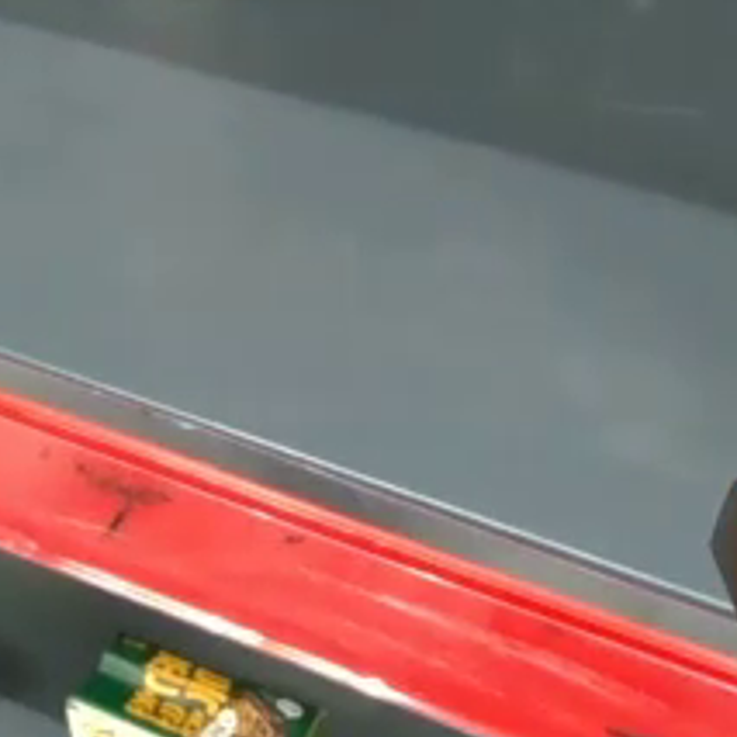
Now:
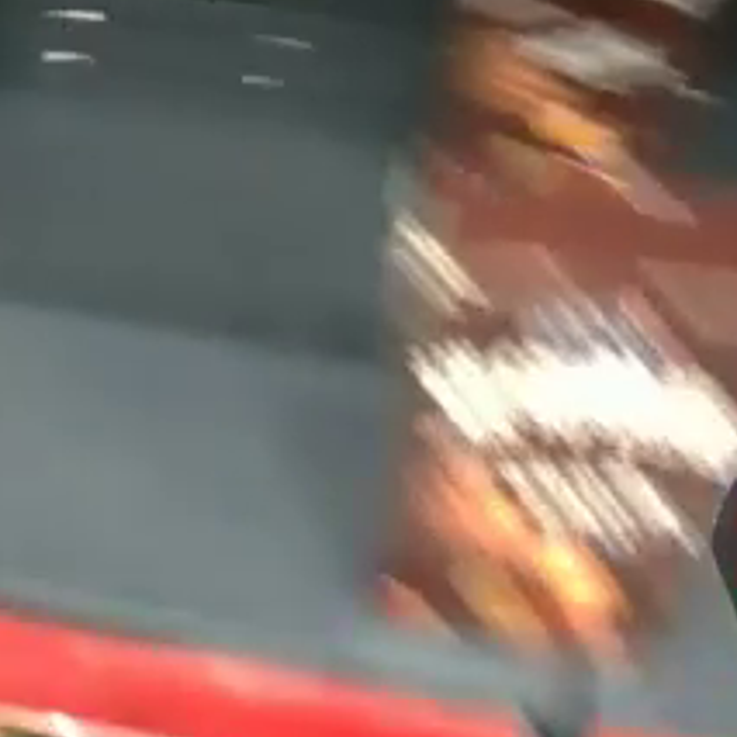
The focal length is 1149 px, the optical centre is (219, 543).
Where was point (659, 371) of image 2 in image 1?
out of view
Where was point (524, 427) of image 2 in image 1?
out of view
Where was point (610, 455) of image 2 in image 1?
out of view
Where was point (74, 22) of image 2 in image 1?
out of view
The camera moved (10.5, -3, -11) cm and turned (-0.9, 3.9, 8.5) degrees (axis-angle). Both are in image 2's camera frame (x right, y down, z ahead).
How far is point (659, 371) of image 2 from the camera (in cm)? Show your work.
Match in image 1: out of view, so can't triangulate
Estimated depth ≈ 27.6 cm
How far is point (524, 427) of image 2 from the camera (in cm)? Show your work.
Match in image 1: out of view, so can't triangulate
Estimated depth ≈ 29.8 cm
